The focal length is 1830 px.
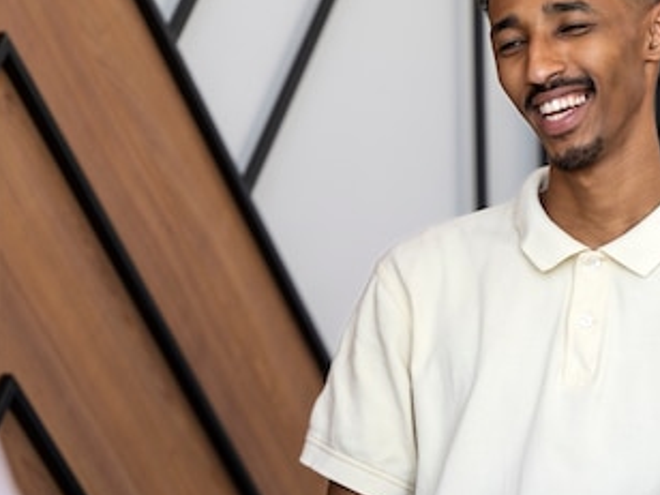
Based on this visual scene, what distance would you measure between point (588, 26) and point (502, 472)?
456 millimetres

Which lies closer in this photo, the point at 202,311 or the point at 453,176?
the point at 202,311

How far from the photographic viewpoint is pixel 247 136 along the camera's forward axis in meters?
2.73

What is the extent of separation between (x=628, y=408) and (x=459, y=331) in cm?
18

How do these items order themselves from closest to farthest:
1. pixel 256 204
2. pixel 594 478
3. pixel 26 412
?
pixel 594 478 → pixel 26 412 → pixel 256 204

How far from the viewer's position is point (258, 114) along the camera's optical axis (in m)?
2.75

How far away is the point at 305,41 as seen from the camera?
276cm

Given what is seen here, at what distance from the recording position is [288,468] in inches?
104

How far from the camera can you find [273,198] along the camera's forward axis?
2.78 meters

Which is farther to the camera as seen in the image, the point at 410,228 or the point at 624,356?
the point at 410,228

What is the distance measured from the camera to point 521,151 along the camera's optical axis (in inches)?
132

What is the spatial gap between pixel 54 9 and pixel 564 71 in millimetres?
806

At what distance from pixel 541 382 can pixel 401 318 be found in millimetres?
159

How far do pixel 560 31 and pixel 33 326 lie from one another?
0.85 metres

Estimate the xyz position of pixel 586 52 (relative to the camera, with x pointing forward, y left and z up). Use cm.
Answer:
(178, -25, 19)

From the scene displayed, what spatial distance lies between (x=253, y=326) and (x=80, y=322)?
333mm

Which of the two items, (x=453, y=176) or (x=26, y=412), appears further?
(x=453, y=176)

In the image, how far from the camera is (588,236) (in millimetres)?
1720

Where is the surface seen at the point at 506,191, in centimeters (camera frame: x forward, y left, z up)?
(330, -32, 10)

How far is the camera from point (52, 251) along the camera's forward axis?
2331mm

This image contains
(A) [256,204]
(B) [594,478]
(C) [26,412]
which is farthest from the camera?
(A) [256,204]

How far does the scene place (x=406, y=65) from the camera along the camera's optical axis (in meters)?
3.03

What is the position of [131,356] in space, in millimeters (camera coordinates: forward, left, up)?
(2436, 264, -146)
